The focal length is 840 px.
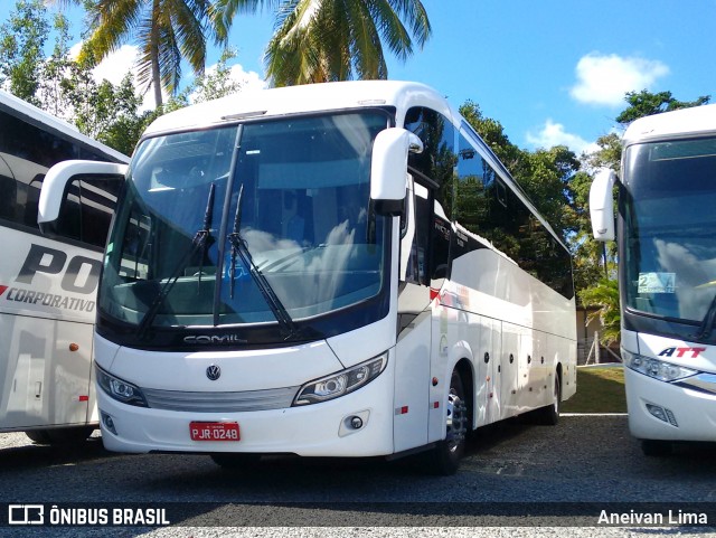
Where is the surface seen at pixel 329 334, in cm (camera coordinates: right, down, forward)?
(-21, 48, 614)

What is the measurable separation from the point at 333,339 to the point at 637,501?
107 inches

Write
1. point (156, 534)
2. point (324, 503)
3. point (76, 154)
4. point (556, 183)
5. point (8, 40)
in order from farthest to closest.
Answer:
point (556, 183), point (8, 40), point (76, 154), point (324, 503), point (156, 534)

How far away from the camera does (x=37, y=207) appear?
8461 millimetres

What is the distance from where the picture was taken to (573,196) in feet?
134

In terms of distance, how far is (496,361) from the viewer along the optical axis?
9586mm

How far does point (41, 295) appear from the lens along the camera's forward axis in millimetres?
8406

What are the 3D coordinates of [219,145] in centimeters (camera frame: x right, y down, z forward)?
(-116, -103, 701)

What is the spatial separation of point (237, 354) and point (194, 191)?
1.49m

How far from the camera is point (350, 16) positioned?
20.5 m

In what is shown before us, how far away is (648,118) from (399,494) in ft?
15.3

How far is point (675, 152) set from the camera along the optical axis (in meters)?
8.20

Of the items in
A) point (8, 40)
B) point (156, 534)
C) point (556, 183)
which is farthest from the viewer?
point (556, 183)

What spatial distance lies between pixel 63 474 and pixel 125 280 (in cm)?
245

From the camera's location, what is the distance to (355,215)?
648 centimetres

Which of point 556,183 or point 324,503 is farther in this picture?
point 556,183

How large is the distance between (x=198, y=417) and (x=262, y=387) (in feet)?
1.86

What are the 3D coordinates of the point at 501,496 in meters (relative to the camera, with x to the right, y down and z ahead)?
(1.16, 1.83, 6.75)

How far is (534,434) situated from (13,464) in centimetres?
734

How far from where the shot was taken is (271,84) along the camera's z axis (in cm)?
2097

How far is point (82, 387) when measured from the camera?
9070 millimetres

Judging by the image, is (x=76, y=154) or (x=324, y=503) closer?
(x=324, y=503)

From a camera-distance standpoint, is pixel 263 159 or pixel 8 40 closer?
pixel 263 159
